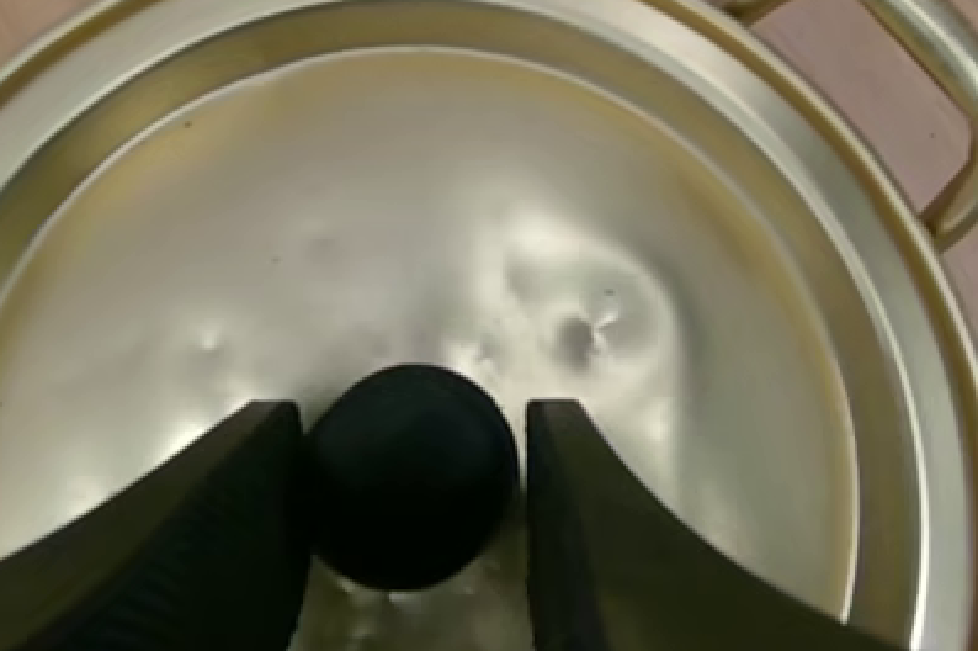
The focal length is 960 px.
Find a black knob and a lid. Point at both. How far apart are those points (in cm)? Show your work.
Black knob: at (410, 469), depth ~ 11.7 cm
Lid: at (321, 156), depth ~ 15.2 cm
Difference in the image plane ~ 4.4 cm
Depth difference = 15.2 - 11.7 = 3.5 cm
Total distance = sqrt(difference in the image plane**2 + depth difference**2) = sqrt(4.4**2 + 3.5**2) = 5.6 cm
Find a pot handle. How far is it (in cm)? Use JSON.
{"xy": [902, 1], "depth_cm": 14.4}
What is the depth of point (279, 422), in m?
0.119
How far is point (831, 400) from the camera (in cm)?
15.1
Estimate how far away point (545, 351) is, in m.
0.144
